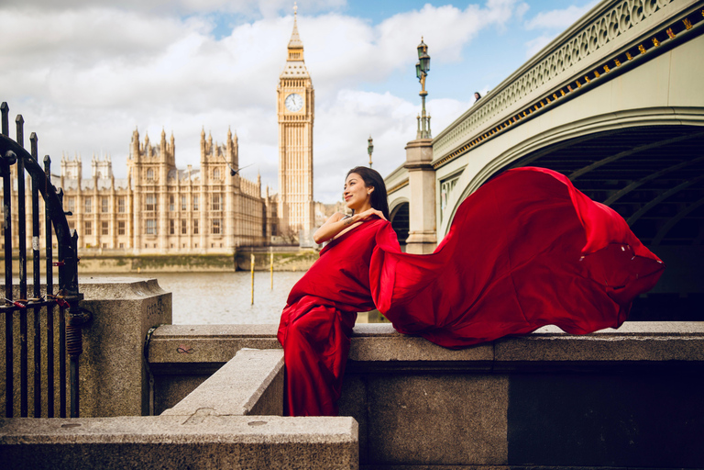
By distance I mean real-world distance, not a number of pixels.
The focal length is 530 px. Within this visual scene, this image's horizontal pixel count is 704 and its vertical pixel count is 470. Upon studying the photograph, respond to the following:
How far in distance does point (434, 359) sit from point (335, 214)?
0.97 meters

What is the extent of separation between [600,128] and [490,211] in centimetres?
384

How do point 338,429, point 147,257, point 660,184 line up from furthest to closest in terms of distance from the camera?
point 147,257 → point 660,184 → point 338,429

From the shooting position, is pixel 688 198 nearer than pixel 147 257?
Yes

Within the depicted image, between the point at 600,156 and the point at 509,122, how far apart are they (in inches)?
67.9

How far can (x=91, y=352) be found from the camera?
2.80m

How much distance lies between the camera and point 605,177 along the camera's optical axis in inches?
401

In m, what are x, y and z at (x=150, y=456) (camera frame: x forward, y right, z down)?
(1.43, -0.55, 0.60)

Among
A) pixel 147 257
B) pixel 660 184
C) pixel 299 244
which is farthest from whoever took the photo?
pixel 299 244

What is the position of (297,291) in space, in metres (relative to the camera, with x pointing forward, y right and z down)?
(2.77, -0.29, 0.30)

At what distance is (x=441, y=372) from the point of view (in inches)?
105

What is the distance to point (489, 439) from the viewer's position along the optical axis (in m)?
2.64

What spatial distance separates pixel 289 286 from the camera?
3666 centimetres

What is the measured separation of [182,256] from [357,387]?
58.5m

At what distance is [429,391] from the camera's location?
2.68 metres

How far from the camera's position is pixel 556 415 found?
104 inches

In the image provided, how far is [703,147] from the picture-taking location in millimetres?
7613

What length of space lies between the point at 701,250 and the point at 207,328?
48.7 feet

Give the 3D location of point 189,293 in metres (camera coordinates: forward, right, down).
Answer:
(32.72, -10.13, 3.63)

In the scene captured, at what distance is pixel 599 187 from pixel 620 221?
32.5 feet

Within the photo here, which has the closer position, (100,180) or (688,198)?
(688,198)

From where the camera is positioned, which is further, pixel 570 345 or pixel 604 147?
pixel 604 147

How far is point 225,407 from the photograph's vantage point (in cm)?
169
